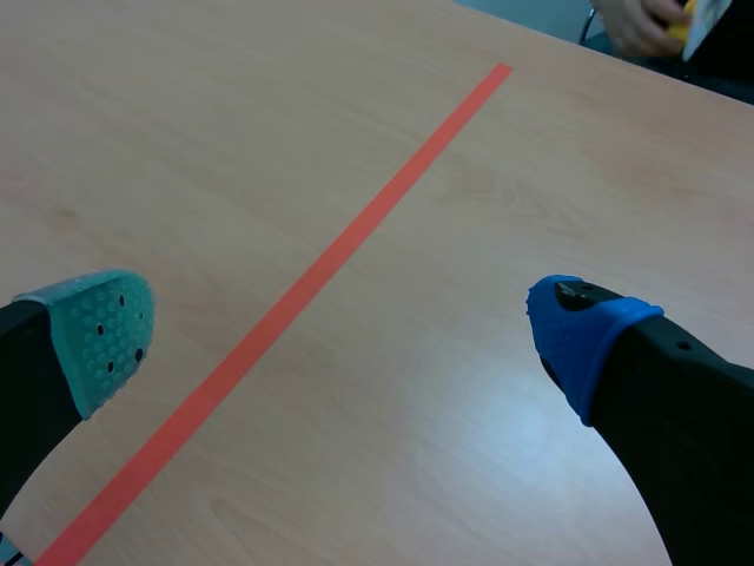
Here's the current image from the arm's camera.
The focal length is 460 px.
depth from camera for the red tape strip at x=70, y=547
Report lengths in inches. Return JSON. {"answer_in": 10.3}
